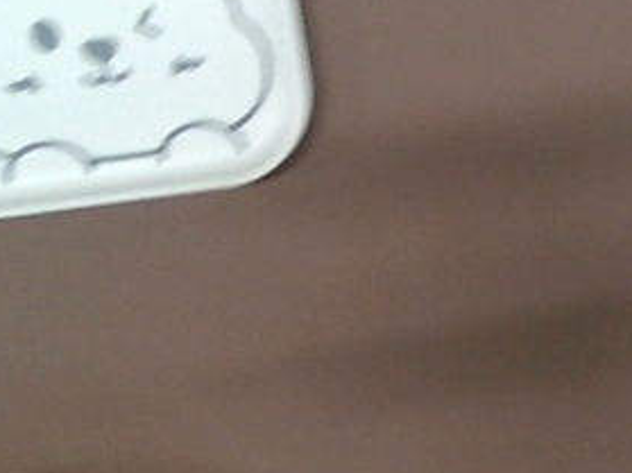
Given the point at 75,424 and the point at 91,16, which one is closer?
the point at 91,16

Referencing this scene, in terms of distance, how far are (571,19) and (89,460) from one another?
0.27m

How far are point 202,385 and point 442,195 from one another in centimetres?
12.7

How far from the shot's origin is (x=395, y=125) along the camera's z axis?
34.9 centimetres

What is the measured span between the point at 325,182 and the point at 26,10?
120 mm

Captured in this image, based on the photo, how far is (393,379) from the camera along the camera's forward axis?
1.223 feet

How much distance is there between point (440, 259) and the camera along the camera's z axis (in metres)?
0.36

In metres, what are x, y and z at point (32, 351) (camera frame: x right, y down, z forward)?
(-0.111, 0.047, 0.370)

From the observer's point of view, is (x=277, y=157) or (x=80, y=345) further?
(x=80, y=345)

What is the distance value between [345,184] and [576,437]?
0.15 m

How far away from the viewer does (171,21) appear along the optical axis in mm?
337

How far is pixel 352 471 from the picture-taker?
0.38 meters

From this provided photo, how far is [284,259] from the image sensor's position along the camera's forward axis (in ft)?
1.18

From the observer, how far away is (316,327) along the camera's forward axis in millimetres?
367

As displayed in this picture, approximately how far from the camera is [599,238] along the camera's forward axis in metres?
0.36

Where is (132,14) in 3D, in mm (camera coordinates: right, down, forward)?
(-63, -78, 337)

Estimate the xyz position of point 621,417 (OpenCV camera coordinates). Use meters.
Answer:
(0.138, 0.082, 0.377)

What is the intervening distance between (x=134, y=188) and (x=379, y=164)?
0.306ft

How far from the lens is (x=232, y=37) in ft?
1.11

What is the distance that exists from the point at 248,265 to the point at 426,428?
10.5cm

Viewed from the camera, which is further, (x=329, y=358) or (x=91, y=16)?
(x=329, y=358)
